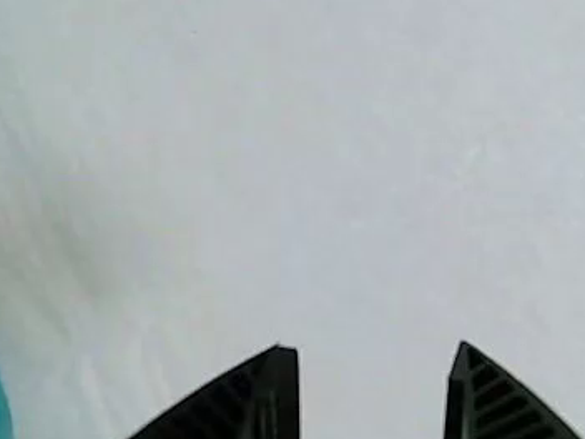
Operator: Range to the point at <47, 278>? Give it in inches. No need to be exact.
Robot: approximately 10 in
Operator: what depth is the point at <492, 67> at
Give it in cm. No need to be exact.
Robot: approximately 23 cm
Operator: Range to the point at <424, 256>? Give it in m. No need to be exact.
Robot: approximately 0.25 m
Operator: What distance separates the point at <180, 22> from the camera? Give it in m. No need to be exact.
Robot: approximately 0.24 m
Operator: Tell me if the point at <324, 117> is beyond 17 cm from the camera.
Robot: yes
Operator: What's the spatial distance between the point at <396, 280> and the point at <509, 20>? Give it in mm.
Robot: approximately 88 mm
